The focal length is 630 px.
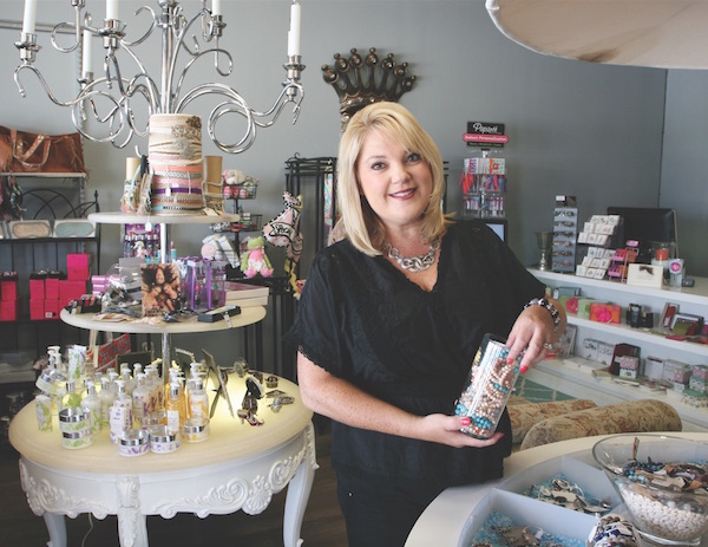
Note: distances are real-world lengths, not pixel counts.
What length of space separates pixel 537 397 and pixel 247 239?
7.93 feet

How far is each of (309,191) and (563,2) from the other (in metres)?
4.22

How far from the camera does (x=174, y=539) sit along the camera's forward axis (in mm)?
2965

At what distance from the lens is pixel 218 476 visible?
2.10 m

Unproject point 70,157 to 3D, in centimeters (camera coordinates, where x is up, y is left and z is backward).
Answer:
(69, 169, -378)

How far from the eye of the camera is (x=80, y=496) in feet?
6.62

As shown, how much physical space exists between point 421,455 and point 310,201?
12.0ft

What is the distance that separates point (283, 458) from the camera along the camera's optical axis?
2289 millimetres

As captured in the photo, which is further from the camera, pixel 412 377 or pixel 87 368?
pixel 87 368

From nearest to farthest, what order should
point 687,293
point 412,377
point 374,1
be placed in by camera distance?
point 412,377 → point 687,293 → point 374,1

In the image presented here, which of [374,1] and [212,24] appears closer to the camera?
[212,24]

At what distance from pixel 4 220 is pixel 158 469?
93.6 inches

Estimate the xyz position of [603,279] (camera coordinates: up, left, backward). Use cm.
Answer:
(-4, -189, -482)

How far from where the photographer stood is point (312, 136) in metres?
4.87

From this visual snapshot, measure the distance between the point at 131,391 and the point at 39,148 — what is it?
2096 mm

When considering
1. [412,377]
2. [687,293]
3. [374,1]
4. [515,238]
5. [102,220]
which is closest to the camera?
[412,377]

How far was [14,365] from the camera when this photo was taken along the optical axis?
389cm

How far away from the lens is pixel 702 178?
625 centimetres

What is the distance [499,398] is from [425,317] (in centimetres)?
30

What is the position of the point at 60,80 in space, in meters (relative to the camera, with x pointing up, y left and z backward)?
(1.24, 1.90, -4.11)

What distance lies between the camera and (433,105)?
5363mm

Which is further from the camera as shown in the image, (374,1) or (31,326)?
(374,1)

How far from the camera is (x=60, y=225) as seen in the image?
3.78 m
